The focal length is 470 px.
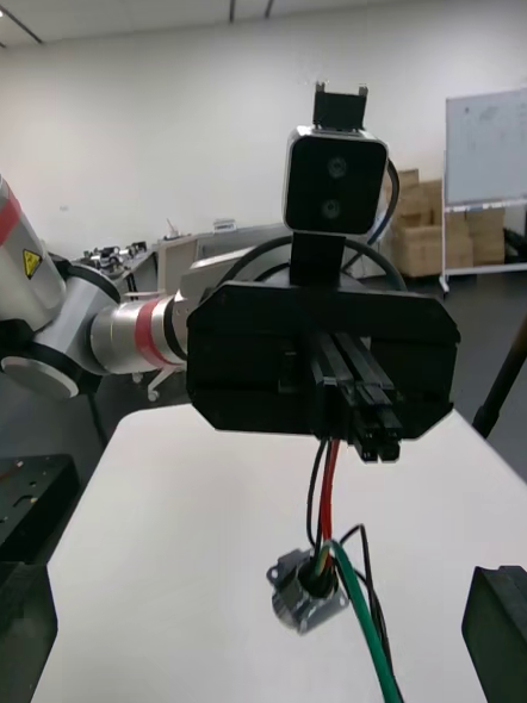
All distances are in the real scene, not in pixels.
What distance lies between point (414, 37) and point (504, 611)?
5828 millimetres

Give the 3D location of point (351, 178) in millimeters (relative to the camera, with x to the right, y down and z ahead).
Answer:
(37, -74, 200)

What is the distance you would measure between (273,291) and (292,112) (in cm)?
523.6

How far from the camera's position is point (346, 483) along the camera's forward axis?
2.522 feet

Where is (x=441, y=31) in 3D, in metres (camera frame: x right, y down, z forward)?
(1.804, -3.245, 4.691)

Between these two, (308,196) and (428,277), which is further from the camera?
(428,277)

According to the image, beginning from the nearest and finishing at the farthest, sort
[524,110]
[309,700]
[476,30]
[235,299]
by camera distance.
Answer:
[235,299] < [309,700] < [524,110] < [476,30]

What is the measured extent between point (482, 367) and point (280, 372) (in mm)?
3006

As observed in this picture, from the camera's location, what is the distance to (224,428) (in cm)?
20.4

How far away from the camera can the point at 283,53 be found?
465.0cm

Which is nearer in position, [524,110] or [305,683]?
[305,683]

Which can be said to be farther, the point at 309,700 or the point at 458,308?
the point at 458,308

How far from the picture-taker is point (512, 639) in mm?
78

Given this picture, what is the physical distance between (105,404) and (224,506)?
2561mm

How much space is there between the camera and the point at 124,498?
81.1 cm

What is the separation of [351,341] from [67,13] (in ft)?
16.583

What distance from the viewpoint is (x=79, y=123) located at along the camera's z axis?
469.6 cm

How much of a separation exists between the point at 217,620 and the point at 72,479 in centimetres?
170.3

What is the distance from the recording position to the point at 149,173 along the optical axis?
15.984 feet

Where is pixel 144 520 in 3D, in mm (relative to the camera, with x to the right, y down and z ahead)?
(-189, 270, 746)

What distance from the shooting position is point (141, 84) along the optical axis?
463.5cm

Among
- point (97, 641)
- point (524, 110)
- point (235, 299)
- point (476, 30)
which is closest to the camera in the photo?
point (235, 299)

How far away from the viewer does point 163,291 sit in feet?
9.661
